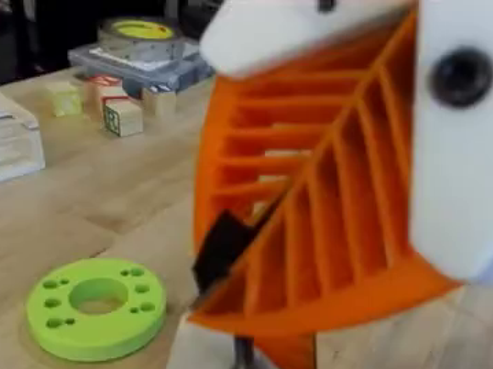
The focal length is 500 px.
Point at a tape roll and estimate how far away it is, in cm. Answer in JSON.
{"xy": [138, 39], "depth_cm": 66.2}
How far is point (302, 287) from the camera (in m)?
0.117
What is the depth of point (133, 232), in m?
0.440
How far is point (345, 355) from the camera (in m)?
0.372
